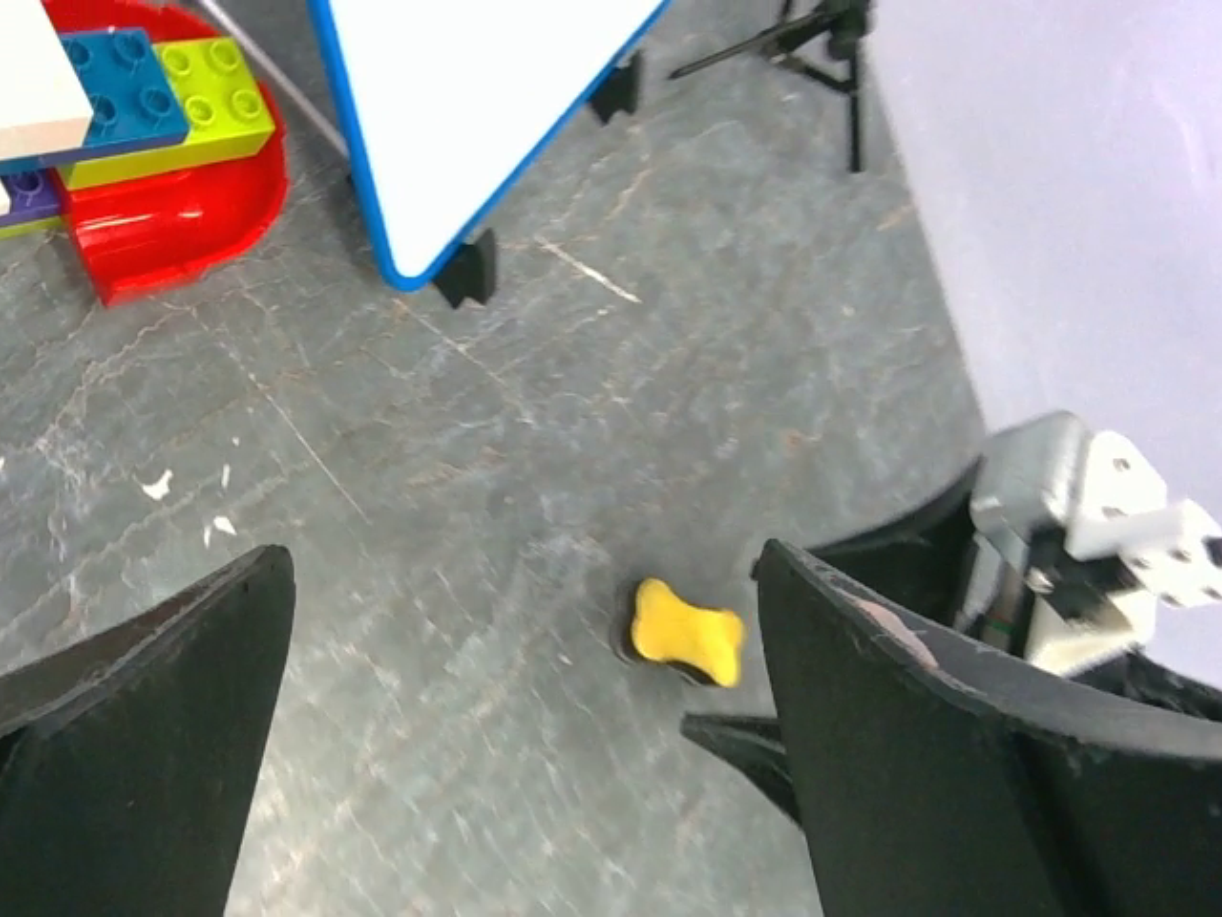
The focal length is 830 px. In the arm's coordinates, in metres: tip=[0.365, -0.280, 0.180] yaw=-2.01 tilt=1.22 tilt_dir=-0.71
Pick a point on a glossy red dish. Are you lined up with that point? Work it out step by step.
Glossy red dish: pixel (167, 224)
Where the gripper would land if lowered straight down: (237, 616)
Offset right in the picture ≈ -0.041 m
Offset up in the picture ≈ 0.123 m
Picture right, in the arm's axes = (cos(yaw), sin(yaw)) = (cos(-2.01), sin(-2.01)) = (-0.425, -0.905)
Picture up, in the arm's axes = (-sin(yaw), cos(yaw)) = (0.905, -0.425)
Move = offset right × picture right + offset up × picture up = -0.041 × (-0.425, -0.905) + 0.123 × (0.905, -0.425) = (0.129, -0.015) m
New position = tip + move = (0.365, -0.280) + (0.129, -0.015) = (0.494, -0.295) m
Distance to move = √(0.129² + (-0.015)²) = 0.130 m
Lined up (within 0.02 m)? 0.130 ≥ 0.02, so no
